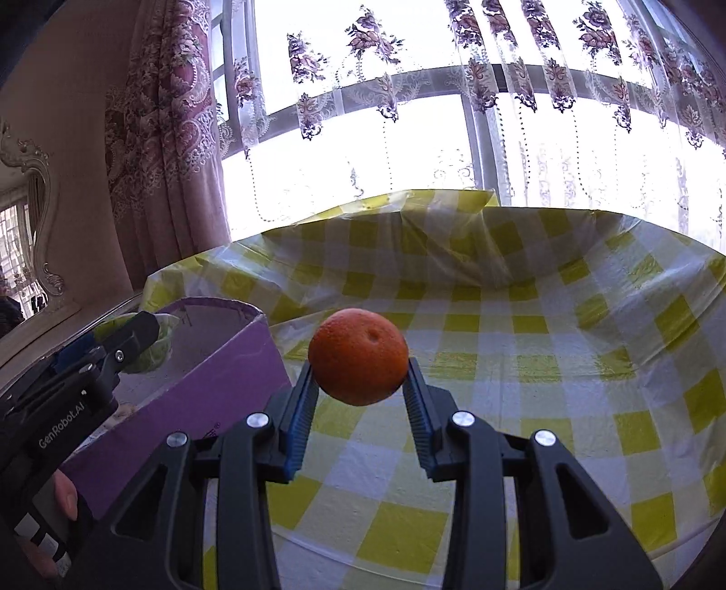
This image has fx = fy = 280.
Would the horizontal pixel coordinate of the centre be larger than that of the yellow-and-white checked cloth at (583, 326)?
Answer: no
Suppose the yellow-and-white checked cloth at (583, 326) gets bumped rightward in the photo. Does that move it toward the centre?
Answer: no
